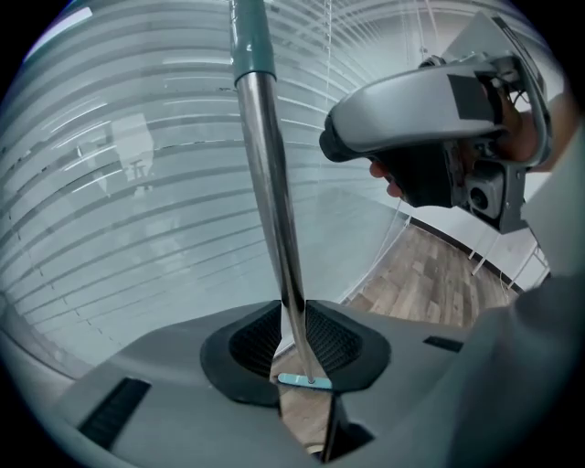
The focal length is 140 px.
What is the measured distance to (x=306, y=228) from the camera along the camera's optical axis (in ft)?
0.738

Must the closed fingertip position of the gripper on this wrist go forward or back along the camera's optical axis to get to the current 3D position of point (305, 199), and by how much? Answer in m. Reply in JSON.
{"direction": "forward", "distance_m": 0.085}

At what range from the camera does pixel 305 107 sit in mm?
123

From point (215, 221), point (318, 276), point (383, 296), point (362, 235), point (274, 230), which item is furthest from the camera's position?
point (383, 296)

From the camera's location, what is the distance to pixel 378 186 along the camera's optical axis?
341mm

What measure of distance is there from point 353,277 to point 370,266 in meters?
0.268

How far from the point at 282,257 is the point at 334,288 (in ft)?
1.527

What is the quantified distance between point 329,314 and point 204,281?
0.148m

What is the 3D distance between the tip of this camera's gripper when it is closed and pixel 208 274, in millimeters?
118

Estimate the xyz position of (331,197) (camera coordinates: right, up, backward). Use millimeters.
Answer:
(64, 62, -230)

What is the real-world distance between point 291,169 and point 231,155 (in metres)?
0.071

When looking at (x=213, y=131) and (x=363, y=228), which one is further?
(x=363, y=228)

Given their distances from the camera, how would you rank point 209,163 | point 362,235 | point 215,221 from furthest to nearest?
point 362,235 > point 215,221 > point 209,163

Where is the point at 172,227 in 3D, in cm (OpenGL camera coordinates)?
(-11.2, 0.6, -10.2)

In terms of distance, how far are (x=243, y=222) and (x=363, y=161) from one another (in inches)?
10.14

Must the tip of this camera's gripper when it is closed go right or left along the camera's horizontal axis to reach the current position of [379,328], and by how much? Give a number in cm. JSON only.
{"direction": "right", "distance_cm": 3.8}

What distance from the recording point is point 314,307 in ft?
0.306

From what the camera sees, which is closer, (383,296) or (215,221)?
(215,221)

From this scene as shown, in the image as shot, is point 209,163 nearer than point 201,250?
Yes

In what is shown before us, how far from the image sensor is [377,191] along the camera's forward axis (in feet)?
1.144

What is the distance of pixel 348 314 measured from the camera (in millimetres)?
77

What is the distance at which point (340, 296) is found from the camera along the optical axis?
0.626 metres

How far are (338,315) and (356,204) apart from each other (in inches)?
11.01

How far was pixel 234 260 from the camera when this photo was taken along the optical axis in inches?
6.43

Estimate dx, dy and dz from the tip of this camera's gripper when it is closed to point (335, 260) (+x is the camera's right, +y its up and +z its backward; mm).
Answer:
(101, -17, -247)

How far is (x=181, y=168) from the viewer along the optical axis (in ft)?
0.290

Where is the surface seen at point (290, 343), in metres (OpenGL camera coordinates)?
(-0.015, -0.425, -0.451)
